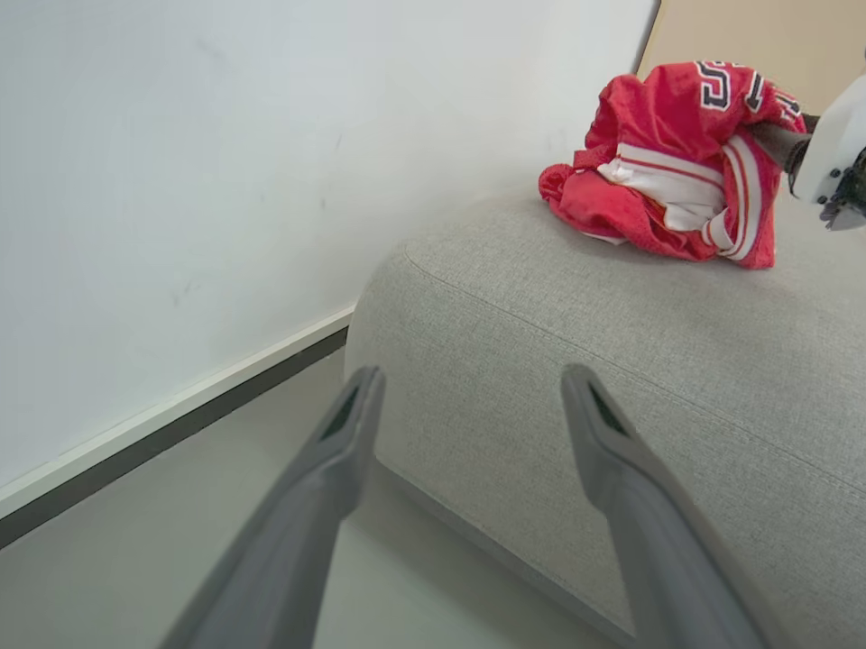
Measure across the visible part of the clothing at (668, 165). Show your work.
Real span ≈ 15.1 cm
Edges: (649, 250), (692, 62)
Span in pixels = √((692 - 649)² + (250 - 62)²) = 193 px
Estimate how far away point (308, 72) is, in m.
0.49
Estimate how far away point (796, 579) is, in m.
0.28
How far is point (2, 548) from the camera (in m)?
0.42
